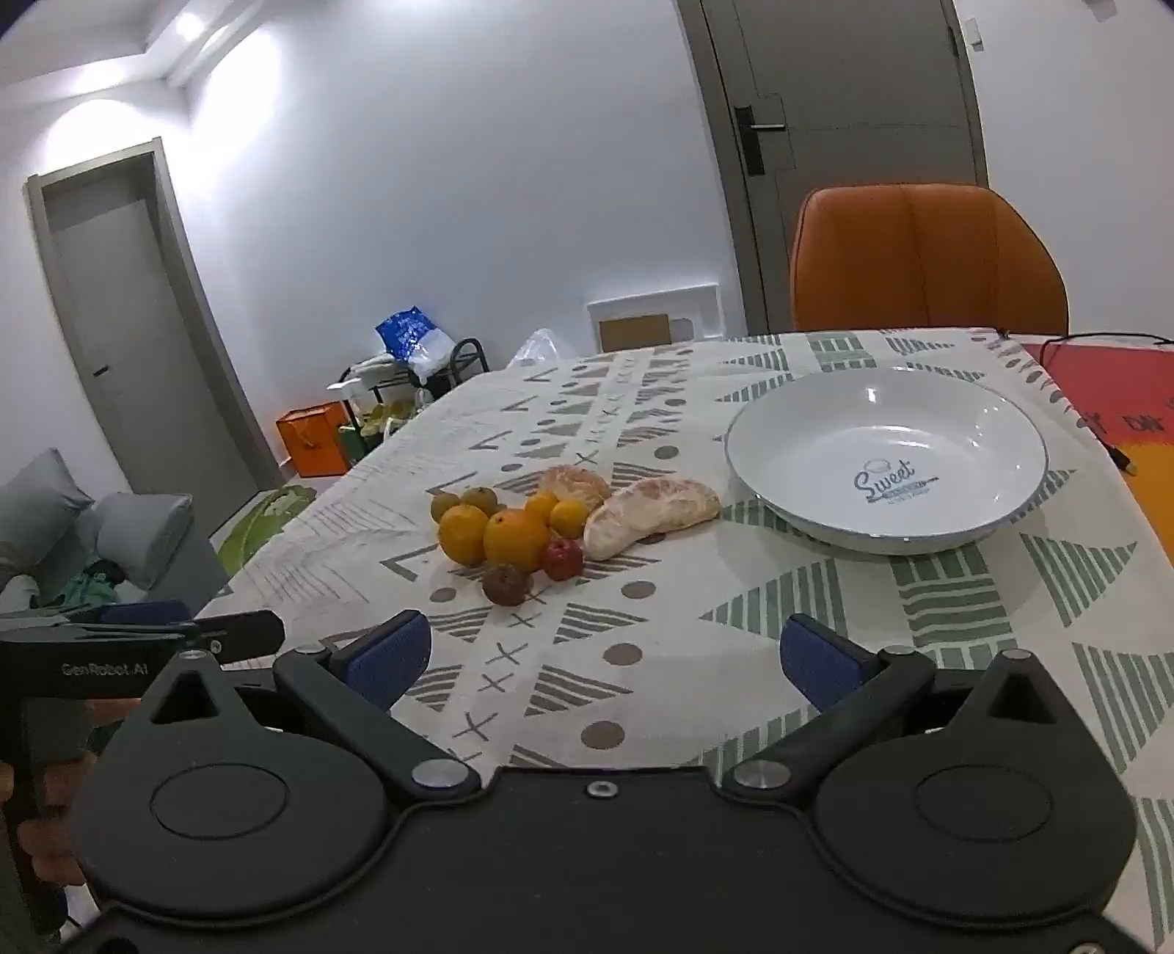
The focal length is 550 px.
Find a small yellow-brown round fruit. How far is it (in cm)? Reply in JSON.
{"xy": [569, 514], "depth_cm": 35.1}
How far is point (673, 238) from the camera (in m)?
1.67
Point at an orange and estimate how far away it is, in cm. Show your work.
Location: (515, 534)
Edge pixels: (485, 529), (546, 547)
Span in the image = √((546 − 485)² + (547 − 529)²) = 64 px
Physical span ≈ 3.9 cm
Distance from the camera = focal length × physical span ÷ span in the image = 550 × 3.9 ÷ 64 = 33.5 cm
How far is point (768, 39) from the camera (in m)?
1.20
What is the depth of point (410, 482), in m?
0.48
